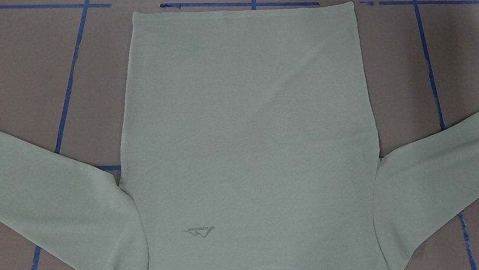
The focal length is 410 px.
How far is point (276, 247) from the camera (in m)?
0.76
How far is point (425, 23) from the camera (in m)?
1.00
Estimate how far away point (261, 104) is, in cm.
87.9
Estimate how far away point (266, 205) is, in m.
0.79
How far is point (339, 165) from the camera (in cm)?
82.1
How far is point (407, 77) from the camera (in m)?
0.94
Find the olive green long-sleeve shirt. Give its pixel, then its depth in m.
(247, 182), 0.813 m
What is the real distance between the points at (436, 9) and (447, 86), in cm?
21.7
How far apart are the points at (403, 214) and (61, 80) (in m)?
0.76
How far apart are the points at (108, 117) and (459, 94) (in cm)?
76.4
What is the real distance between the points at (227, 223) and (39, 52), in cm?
57.5
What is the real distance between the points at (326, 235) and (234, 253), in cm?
17.2
